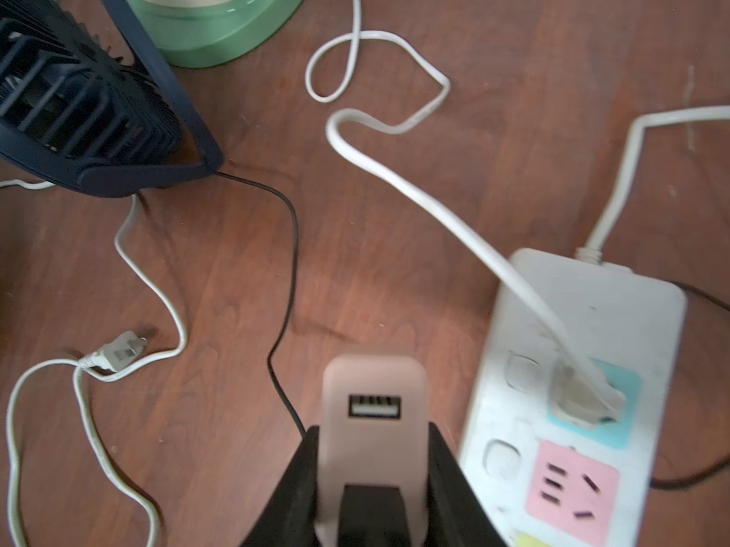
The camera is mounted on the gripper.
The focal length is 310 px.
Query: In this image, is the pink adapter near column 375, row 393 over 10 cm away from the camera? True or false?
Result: false
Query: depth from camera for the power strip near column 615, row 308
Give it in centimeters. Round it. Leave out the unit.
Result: 14
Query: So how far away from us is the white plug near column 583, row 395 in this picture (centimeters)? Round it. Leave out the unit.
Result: 14
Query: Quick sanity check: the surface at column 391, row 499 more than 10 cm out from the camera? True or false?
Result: false
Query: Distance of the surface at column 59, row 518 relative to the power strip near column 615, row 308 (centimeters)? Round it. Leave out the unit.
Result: 42
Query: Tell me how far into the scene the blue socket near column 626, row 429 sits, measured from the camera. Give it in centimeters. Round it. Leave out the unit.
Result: 14
